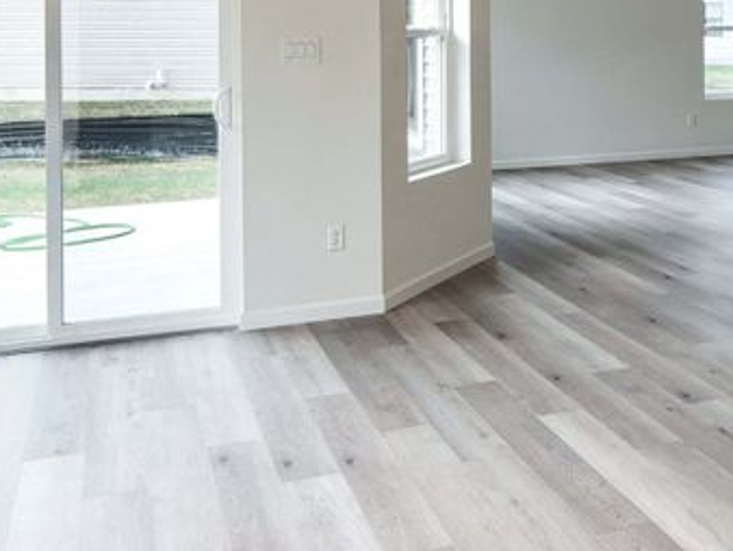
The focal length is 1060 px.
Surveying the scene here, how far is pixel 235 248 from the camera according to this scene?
514 cm

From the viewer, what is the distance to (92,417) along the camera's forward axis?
4.08m

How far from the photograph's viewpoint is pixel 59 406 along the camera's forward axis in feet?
13.9

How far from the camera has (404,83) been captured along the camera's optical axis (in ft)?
18.0

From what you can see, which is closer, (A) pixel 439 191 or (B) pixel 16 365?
(B) pixel 16 365

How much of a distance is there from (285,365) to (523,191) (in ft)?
16.3

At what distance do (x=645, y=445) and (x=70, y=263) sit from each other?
2.81m

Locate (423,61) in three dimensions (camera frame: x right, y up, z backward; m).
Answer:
(0.34, 1.27, -6.23)

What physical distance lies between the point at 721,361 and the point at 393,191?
1923 mm

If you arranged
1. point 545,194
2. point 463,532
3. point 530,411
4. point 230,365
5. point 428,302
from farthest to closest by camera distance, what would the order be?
point 545,194 → point 428,302 → point 230,365 → point 530,411 → point 463,532

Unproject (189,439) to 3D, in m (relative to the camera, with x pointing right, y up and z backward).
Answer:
(-0.58, -0.55, -3.80)

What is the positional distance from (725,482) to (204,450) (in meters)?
1.69

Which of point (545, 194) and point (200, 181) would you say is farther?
point (545, 194)

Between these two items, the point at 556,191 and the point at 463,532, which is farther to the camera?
the point at 556,191

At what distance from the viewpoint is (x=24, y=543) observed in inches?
122

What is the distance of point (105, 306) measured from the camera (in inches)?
202

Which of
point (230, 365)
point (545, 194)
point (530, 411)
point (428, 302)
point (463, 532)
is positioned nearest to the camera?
point (463, 532)

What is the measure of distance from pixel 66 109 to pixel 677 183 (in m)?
6.03

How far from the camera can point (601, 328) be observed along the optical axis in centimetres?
489

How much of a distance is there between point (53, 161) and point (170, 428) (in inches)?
63.3

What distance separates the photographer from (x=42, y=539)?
311 cm

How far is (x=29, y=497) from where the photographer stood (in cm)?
340

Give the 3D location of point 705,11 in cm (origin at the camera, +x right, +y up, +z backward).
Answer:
(363, 283, -1083)
